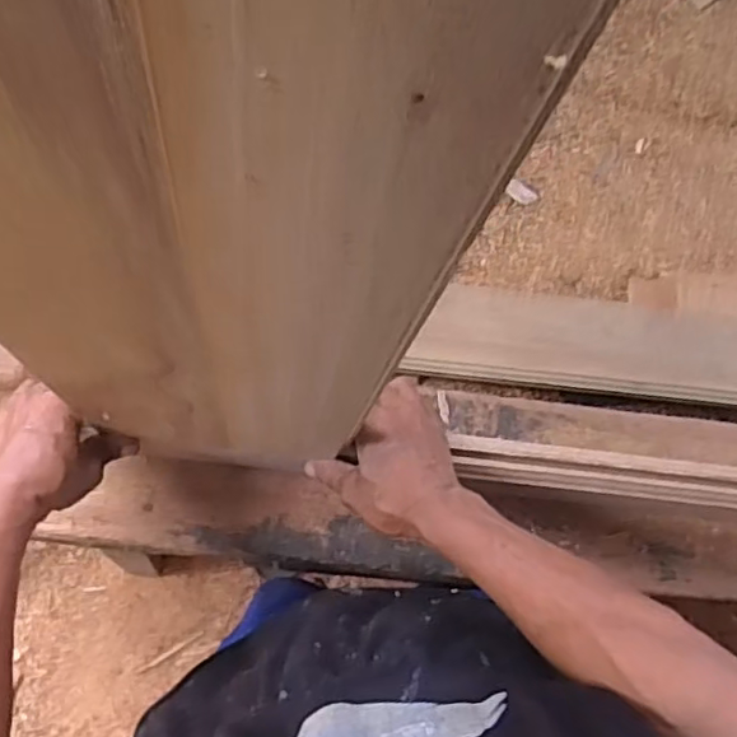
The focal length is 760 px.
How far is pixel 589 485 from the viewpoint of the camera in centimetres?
63.9

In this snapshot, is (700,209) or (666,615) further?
(700,209)

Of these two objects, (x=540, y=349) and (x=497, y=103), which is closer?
(x=497, y=103)

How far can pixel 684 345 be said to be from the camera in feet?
2.926

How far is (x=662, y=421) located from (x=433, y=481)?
0.337 m

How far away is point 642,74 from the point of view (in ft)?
3.323

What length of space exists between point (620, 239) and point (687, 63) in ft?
0.773

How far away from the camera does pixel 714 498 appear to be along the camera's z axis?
0.656 m

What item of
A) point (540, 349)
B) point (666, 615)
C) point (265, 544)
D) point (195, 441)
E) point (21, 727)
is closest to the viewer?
point (666, 615)

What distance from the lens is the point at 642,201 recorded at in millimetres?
991

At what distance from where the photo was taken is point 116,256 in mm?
250

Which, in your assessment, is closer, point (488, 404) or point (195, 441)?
point (195, 441)

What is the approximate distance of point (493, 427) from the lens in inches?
29.48

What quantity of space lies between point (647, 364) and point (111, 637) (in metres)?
0.930

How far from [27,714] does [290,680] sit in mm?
960

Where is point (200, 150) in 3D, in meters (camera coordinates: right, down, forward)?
(-0.042, -0.053, 0.190)

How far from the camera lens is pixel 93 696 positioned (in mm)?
1193

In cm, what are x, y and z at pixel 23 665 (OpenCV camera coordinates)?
(-57.2, 49.2, 118.8)

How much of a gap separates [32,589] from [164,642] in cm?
23.6

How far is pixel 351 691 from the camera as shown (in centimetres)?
39.5

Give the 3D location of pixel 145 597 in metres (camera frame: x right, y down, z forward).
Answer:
(-0.372, 0.384, 1.219)

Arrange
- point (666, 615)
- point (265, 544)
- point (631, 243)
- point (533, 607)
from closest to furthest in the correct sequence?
point (666, 615), point (533, 607), point (265, 544), point (631, 243)

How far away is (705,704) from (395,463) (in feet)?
0.805
